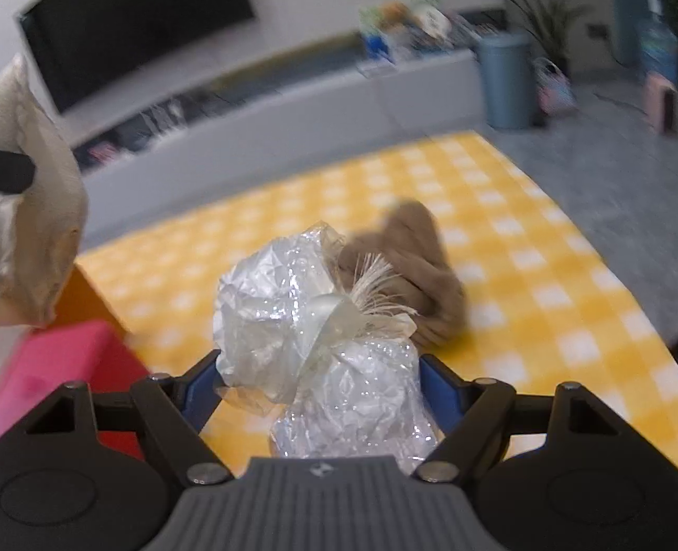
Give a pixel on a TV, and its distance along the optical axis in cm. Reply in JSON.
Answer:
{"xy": [137, 3], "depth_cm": 124.8}

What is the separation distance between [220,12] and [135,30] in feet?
1.368

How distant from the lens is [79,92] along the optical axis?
1474 millimetres

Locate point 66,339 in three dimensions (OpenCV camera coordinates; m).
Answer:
(-0.193, 0.047, 0.225)

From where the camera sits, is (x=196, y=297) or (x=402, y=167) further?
(x=402, y=167)

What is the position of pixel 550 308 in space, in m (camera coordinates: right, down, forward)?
(0.174, 0.028, 0.284)

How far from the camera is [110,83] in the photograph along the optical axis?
1479 millimetres

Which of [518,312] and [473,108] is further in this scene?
[473,108]

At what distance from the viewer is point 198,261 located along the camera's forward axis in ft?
1.610

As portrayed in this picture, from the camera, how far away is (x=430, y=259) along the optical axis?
283 mm

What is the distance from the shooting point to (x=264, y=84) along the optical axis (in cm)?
166.9

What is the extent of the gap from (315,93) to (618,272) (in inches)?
51.23

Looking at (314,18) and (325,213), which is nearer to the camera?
(325,213)

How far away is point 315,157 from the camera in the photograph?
1.670m

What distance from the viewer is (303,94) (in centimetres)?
150.6

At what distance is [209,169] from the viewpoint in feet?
5.499

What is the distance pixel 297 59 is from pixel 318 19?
0.221 metres

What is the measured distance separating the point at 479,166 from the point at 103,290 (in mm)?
571
